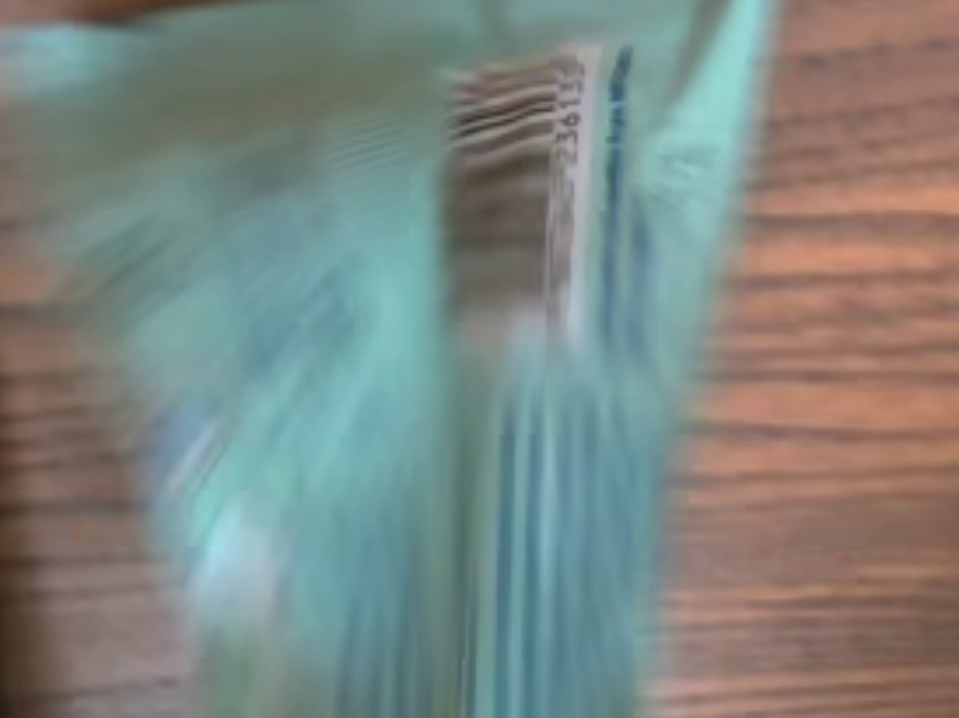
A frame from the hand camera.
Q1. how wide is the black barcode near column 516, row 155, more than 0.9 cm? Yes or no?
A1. Yes

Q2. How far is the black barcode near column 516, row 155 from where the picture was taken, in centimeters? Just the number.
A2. 16.4

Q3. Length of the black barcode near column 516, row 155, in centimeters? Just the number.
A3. 3.7

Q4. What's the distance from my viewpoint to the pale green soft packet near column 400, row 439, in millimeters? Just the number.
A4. 180

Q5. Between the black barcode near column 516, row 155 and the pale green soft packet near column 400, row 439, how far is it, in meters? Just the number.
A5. 0.047

